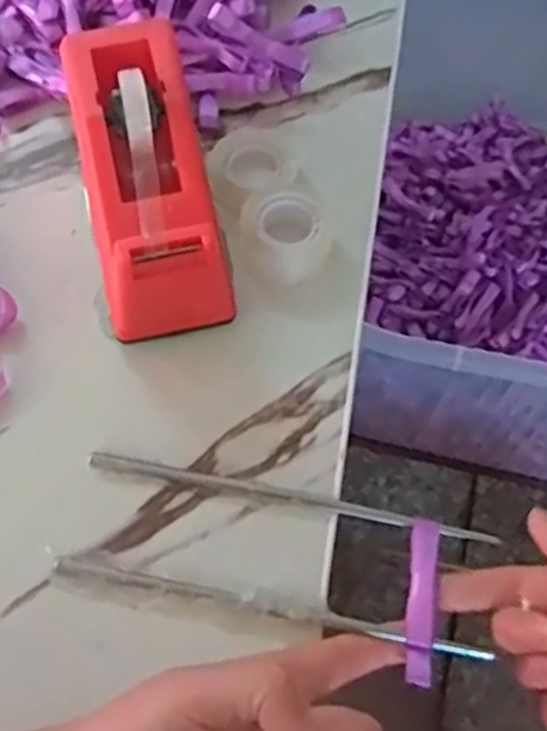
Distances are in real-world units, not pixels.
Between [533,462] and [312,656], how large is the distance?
488mm

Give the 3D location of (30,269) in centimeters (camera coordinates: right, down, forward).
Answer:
(-12.8, -5.1, 42.4)

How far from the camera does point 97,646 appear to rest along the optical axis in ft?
1.156

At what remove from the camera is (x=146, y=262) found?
357 millimetres

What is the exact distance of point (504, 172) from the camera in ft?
3.054

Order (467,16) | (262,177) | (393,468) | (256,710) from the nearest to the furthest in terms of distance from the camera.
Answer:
1. (256,710)
2. (262,177)
3. (393,468)
4. (467,16)

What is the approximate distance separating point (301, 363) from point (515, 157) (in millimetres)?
631

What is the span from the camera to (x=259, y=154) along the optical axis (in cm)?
45.4

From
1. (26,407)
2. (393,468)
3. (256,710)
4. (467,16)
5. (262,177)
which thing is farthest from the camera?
(467,16)

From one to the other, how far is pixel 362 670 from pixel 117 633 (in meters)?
0.102

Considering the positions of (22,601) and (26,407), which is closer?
(22,601)

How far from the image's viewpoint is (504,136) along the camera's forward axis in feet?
3.158

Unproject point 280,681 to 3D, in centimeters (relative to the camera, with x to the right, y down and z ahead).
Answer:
(0.1, 10.8, 29.2)

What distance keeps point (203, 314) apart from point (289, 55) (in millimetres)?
177

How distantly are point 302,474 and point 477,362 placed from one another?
0.755 ft

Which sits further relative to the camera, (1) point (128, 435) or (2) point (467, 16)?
(2) point (467, 16)

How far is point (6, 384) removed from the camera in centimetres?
39.4

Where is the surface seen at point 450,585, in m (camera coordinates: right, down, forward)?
(0.073, 0.093, 0.369)

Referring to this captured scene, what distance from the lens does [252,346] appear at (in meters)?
0.417

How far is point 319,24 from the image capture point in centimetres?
49.1

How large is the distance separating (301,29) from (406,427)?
0.390 m

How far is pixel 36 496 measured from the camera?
0.372 m

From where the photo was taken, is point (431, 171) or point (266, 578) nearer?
point (266, 578)
